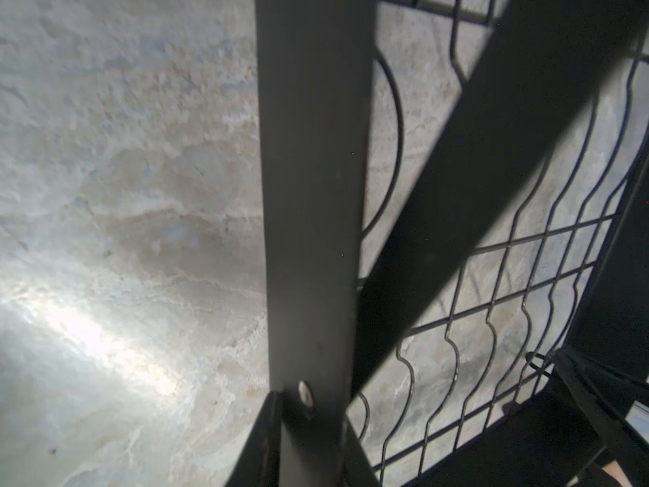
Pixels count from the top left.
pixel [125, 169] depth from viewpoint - 3.3 inches
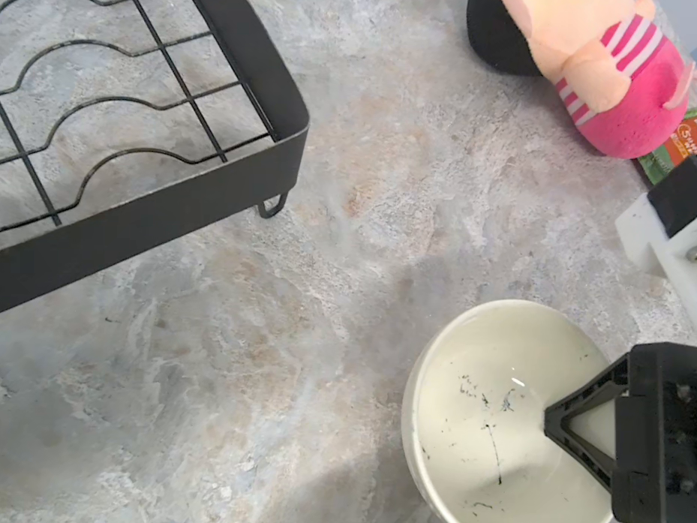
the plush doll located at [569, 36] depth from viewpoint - 13.5 inches
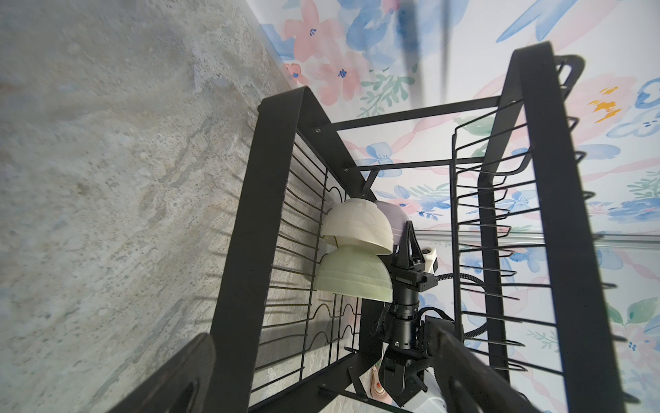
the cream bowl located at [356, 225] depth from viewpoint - 11.9 inches
